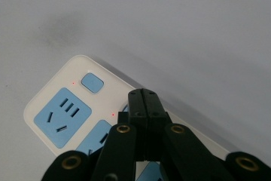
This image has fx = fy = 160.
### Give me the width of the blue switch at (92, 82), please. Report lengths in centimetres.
1.1

